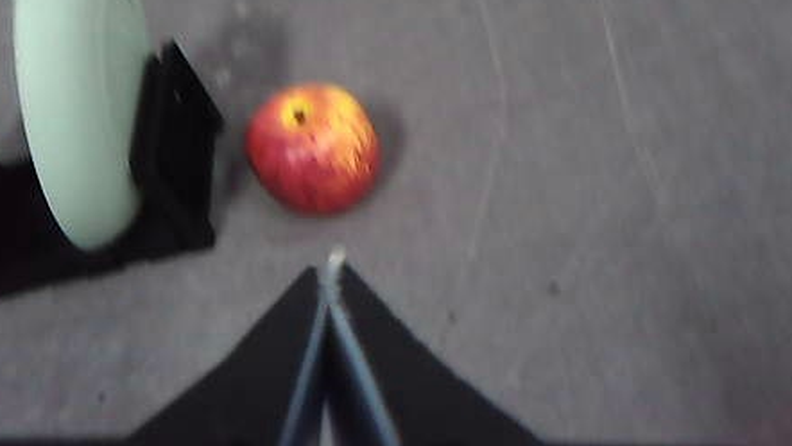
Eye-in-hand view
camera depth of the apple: 44 cm
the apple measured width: 7 cm
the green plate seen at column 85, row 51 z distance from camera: 40 cm
